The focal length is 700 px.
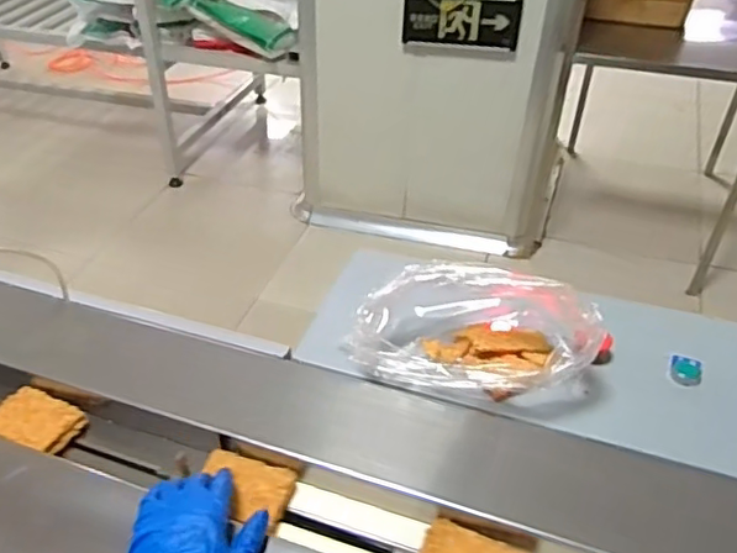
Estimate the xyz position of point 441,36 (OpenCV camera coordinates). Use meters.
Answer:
(0.184, -0.649, 2.017)

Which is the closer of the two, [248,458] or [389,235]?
[248,458]

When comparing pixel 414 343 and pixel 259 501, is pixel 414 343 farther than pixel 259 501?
Yes

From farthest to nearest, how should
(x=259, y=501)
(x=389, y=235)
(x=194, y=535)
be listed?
(x=389, y=235)
(x=259, y=501)
(x=194, y=535)

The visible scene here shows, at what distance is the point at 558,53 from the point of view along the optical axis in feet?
6.455

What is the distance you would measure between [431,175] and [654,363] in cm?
152.3

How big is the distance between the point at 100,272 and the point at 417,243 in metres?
1.103

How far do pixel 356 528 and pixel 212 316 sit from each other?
208.3 cm

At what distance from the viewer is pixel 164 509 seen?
1.835ft

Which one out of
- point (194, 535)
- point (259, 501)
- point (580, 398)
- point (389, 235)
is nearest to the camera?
point (194, 535)

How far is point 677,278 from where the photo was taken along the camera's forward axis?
7.229 feet

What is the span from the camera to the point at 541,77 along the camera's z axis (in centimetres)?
203.5

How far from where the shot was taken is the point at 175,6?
90.06 inches

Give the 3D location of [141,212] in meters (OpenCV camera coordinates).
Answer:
(-0.830, -0.226, 2.475)

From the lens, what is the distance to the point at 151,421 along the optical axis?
757 millimetres

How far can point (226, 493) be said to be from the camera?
592 mm

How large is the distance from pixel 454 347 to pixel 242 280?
1.970 meters

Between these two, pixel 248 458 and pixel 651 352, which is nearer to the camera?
pixel 248 458

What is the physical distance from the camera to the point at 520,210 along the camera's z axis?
7.535 feet

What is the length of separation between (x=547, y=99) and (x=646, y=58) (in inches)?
13.29

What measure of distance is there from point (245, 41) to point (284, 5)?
162 mm

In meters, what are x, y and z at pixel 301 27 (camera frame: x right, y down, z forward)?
(-0.213, -0.735, 2.147)

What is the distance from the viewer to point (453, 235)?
7.879ft
